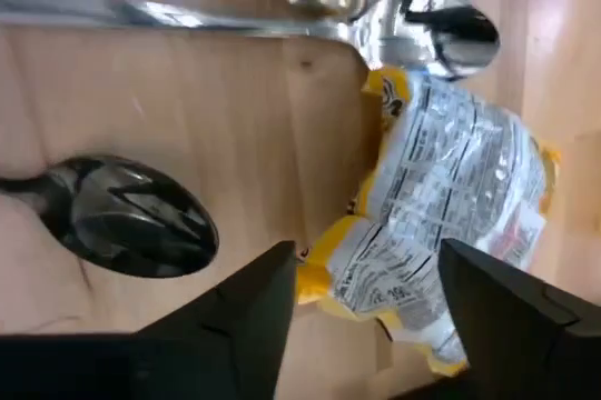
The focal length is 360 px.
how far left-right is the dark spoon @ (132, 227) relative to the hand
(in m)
left 0.089m
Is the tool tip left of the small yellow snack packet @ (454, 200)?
yep
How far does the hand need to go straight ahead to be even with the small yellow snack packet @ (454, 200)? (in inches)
1.4in
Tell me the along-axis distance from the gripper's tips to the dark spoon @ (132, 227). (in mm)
27mm
